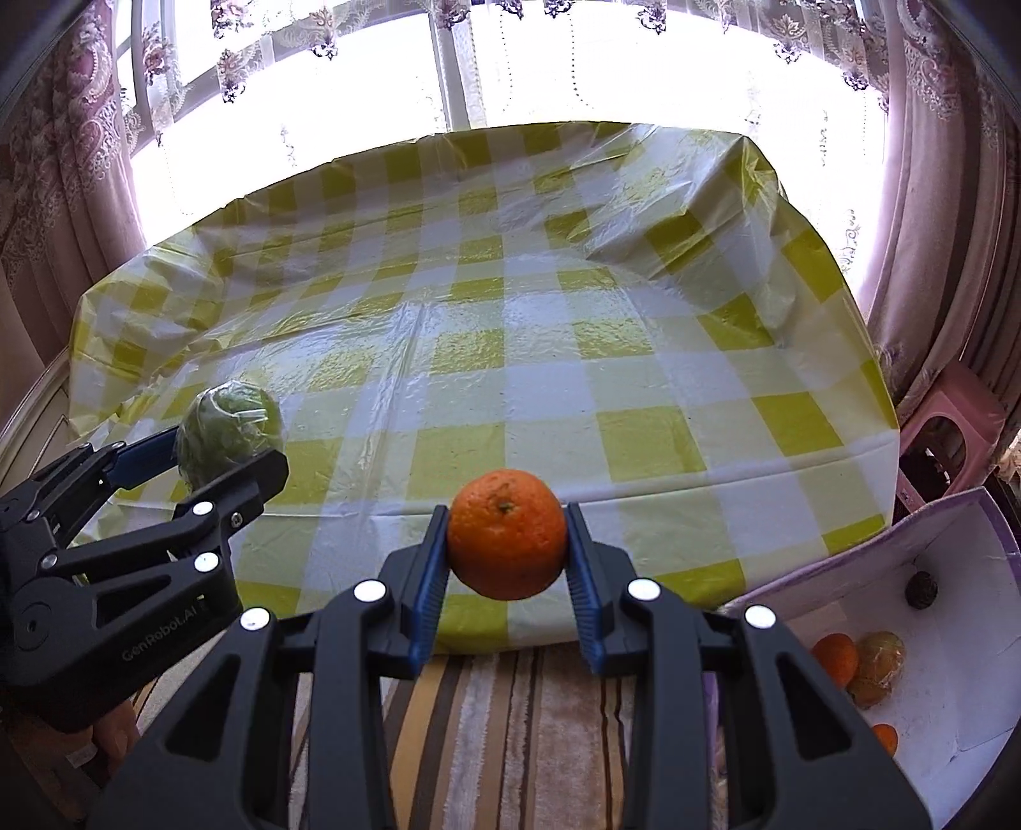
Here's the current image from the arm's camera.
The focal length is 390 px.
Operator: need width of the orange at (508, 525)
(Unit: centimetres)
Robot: 3.2
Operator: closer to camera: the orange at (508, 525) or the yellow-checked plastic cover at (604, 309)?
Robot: orange
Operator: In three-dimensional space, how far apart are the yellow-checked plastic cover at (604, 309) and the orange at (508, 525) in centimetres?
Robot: 27.9
